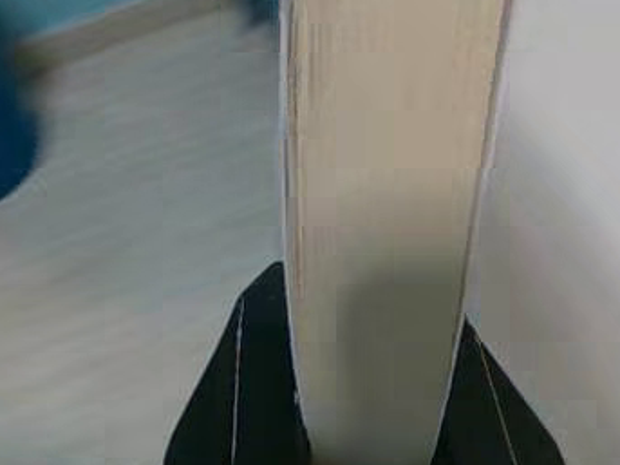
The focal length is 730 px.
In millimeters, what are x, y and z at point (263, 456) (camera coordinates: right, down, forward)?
(-4, 20, 66)

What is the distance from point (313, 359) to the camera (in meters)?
0.065

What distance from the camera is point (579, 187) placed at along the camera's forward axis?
1.168 ft

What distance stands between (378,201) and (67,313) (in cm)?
91.7

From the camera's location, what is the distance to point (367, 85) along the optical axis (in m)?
0.057

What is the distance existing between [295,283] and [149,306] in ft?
2.868

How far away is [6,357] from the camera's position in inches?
35.28

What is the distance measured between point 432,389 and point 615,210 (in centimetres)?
30.1

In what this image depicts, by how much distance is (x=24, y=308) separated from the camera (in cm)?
93.1

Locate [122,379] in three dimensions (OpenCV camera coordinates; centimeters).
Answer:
(-21.6, 17.0, 86.2)

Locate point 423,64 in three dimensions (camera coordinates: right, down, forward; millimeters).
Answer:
(9, -13, 57)

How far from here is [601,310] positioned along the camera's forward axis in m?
0.335

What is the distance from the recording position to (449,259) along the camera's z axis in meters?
0.061

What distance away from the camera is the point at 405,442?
0.069 m

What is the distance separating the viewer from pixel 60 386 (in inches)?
34.19
